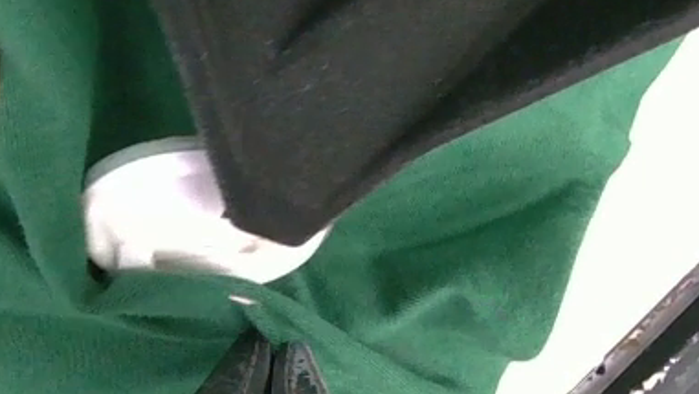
Estimate how far from the lens the spot at (85, 380) is. Give it in cm.
15.7
How long would a straight line from the spot at (454, 90) to the spot at (85, 380) be? Give it in cm.
10.3
Depth to the spot at (454, 90), please. Give it in cm.
9.6
Under 10 centimetres from the camera, the spot at (498, 248)?
No
